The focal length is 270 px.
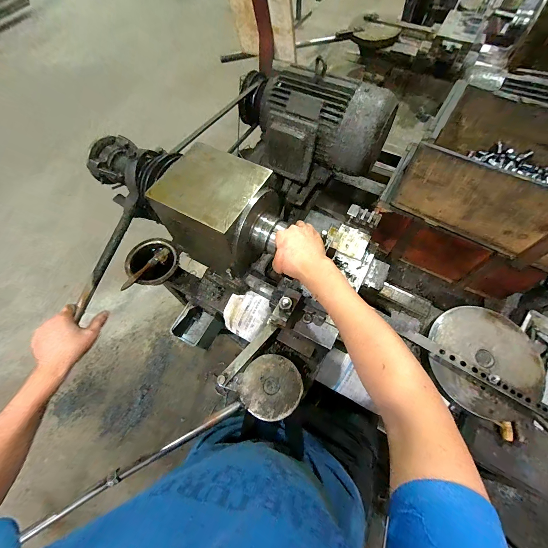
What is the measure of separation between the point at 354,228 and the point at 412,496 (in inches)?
18.39

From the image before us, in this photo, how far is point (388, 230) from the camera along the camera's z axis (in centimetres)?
71.2

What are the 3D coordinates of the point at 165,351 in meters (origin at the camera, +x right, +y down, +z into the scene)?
(-0.551, 0.393, 1.361)

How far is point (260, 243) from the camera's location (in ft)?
1.605

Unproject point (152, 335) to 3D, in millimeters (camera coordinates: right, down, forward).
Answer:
(-633, 323, 1405)

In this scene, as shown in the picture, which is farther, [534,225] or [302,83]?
[302,83]

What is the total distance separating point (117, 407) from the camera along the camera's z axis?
125.3cm

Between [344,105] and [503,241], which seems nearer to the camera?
[503,241]

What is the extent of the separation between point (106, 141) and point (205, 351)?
0.994 m

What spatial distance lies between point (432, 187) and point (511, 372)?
0.351 metres

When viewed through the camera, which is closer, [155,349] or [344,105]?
[344,105]

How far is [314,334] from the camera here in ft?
1.461

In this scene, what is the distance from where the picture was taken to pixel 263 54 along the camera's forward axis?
828mm

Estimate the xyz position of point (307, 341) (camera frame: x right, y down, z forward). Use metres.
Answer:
(0.060, 0.119, 0.477)

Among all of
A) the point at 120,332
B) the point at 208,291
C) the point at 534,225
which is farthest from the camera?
the point at 120,332

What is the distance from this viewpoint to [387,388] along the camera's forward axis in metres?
0.280

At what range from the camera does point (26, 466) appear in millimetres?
1144

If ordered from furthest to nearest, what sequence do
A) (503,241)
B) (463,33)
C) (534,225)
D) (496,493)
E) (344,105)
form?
(496,493) → (463,33) → (344,105) → (503,241) → (534,225)

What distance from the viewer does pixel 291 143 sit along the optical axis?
631mm

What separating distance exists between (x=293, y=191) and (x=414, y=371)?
57.3 centimetres

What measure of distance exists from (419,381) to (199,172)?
0.466m

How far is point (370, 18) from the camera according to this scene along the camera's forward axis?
1043 mm

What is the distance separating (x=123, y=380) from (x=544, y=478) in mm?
1797
